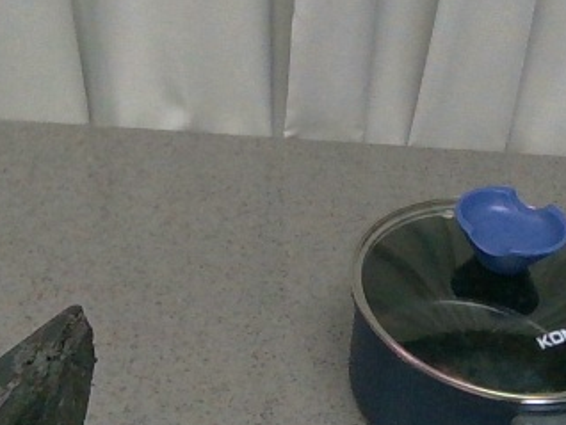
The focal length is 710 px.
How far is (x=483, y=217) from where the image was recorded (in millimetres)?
396

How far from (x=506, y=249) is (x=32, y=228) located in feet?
1.254

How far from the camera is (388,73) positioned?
68.2cm

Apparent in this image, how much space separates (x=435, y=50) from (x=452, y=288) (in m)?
0.310

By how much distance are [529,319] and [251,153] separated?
0.369 meters

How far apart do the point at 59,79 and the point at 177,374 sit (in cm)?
37.2

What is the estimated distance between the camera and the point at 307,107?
0.694m

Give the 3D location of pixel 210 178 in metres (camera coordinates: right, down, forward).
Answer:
(-0.065, -0.031, 0.654)

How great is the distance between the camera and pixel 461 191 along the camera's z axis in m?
0.654

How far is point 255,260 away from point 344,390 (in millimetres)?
144

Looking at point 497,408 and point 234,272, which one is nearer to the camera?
point 497,408

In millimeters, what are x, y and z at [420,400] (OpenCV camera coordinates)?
(71, 97, 364)

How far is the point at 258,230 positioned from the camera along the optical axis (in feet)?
1.940

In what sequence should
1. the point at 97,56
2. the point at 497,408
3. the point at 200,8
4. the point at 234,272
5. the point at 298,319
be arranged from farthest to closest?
the point at 97,56, the point at 200,8, the point at 234,272, the point at 298,319, the point at 497,408

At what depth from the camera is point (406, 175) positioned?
67.0cm

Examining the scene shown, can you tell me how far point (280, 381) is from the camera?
1.487 feet

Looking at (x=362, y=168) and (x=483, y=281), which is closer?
(x=483, y=281)

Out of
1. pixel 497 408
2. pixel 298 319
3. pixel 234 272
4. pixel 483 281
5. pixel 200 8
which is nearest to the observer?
pixel 497 408

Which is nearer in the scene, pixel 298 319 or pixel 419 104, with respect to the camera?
pixel 298 319

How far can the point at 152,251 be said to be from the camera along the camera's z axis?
56.2cm

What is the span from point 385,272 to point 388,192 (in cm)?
24.0

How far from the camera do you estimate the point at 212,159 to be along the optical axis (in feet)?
2.234

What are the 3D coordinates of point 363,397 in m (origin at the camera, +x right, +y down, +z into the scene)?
(0.048, 0.108, 0.416)
